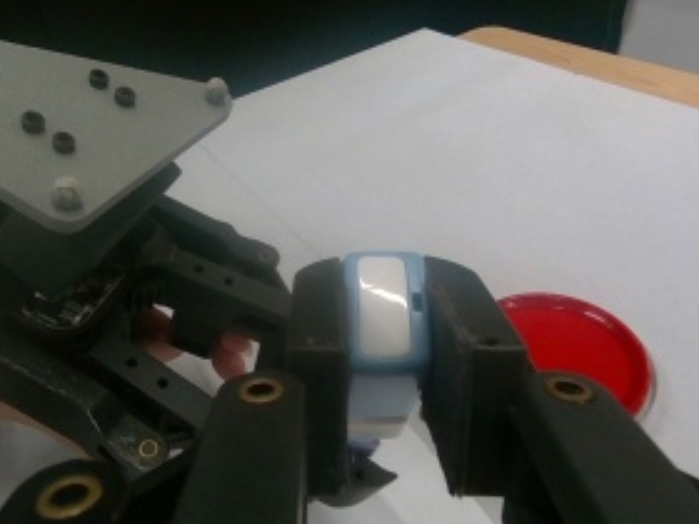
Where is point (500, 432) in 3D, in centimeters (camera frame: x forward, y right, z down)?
(7.6, 2.1, 2.4)

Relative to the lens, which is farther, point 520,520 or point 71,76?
point 71,76

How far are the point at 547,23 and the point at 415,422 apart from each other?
1.17m

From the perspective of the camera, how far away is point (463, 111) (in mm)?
439

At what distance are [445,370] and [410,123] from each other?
376 millimetres

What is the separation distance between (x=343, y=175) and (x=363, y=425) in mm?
294

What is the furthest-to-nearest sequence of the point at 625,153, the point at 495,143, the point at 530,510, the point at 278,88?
the point at 278,88
the point at 495,143
the point at 625,153
the point at 530,510

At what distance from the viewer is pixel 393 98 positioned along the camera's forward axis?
47.3cm

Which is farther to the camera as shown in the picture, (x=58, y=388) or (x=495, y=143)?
(x=495, y=143)

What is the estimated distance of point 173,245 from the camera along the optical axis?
0.16 metres

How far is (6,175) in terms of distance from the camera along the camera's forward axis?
9.2 cm

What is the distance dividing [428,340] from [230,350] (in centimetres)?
11.3

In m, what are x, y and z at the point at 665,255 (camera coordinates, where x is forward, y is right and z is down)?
(0.285, 0.163, -0.003)

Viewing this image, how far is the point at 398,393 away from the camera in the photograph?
94 millimetres

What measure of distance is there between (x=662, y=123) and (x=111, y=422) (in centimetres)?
40.4

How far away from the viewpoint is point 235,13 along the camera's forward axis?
0.65 meters

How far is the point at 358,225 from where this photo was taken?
1.110 ft

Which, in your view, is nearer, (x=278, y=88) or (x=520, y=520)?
(x=520, y=520)

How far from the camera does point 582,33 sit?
1.32 meters

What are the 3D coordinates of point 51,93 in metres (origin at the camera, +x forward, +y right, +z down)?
(0.105, -0.059, -0.033)

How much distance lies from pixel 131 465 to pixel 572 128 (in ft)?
1.23

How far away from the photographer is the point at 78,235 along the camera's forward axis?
115 millimetres

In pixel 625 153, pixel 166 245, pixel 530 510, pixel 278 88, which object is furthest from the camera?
pixel 278 88
